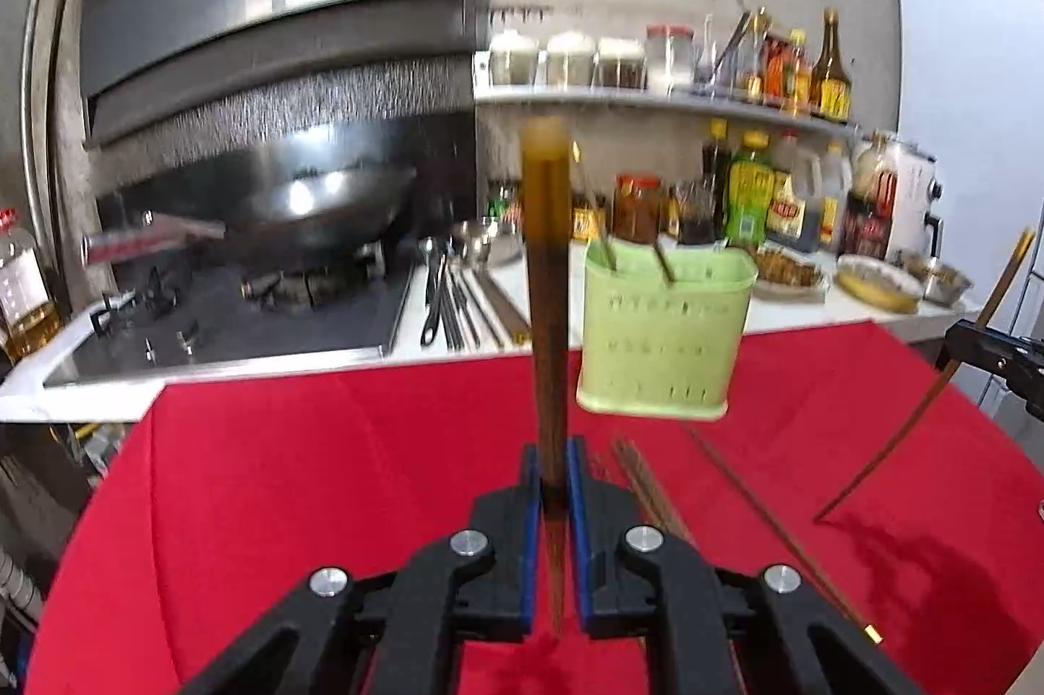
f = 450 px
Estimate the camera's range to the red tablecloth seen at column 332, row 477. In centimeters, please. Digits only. 31.5
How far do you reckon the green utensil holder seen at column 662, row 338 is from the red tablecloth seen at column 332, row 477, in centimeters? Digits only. 28.8
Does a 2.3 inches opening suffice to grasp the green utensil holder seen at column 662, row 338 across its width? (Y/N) N
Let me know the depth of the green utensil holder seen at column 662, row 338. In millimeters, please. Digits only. 352
